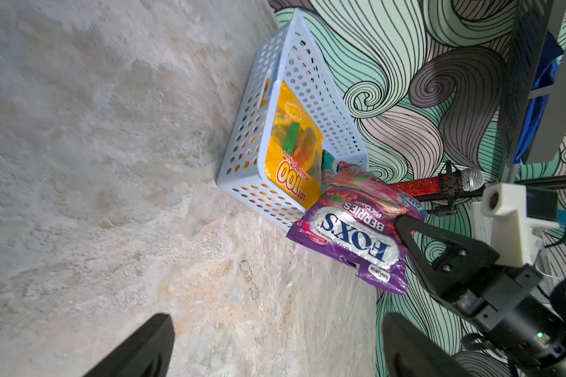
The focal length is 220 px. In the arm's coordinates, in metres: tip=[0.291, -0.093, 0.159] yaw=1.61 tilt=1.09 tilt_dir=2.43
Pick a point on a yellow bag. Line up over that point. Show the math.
Yellow bag: pixel (294, 149)
Spot straight below the gripper: (133, 290)
Gap right in the image ≈ 0.152 m
Gap up in the image ≈ 0.159 m
Image right, in the arm's axes = (cos(yaw), sin(yaw)) = (cos(1.61), sin(1.61)) = (-0.039, 0.999)
Image up, in the arm's axes = (-sin(yaw), cos(yaw)) = (-0.999, -0.039)
Move = gap right × image right + gap up × image up = 0.152 × (-0.039, 0.999) + 0.159 × (-0.999, -0.039) = (-0.165, 0.146) m
New position = tip + move = (0.291, -0.093) + (-0.165, 0.146) = (0.126, 0.053) m
Length of the move = √((-0.165)² + 0.146²) = 0.220 m
Already lined up (within 0.02 m)? 0.220 ≥ 0.02, so no
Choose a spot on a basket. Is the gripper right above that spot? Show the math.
Basket: pixel (305, 78)
Spot straight below the gripper: (133, 290)
Gap right in the image ≈ 0.212 m
Gap up in the image ≈ 0.313 m
Image right, in the arm's axes = (cos(yaw), sin(yaw)) = (cos(1.61), sin(1.61)) = (-0.039, 0.999)
Image up, in the arm's axes = (-sin(yaw), cos(yaw)) = (-0.999, -0.039)
Move = gap right × image right + gap up × image up = 0.212 × (-0.039, 0.999) + 0.313 × (-0.999, -0.039) = (-0.321, 0.200) m
New position = tip + move = (0.291, -0.093) + (-0.321, 0.200) = (-0.030, 0.107) m
Length of the move = √((-0.321)² + 0.200²) = 0.378 m
Lined up (within 0.02 m)? 0.378 ≥ 0.02, so no
